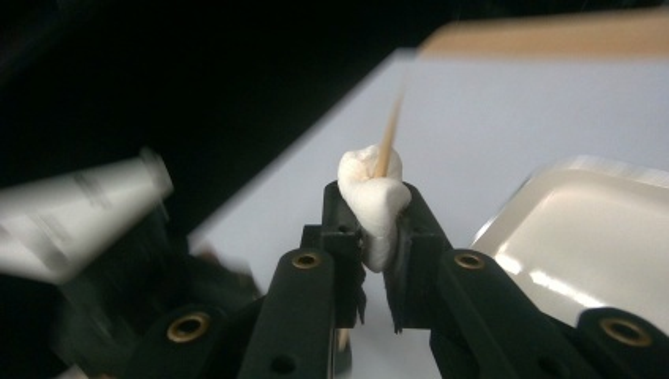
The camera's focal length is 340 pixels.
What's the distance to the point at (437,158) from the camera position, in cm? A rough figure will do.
about 33 cm

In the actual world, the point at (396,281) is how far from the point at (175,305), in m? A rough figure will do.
about 0.12 m

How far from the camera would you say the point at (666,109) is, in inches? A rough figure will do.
about 9 in

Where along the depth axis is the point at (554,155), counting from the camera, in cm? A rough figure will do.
about 26 cm

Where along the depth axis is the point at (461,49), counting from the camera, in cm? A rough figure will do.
about 48 cm

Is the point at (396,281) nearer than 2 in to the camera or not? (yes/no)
no

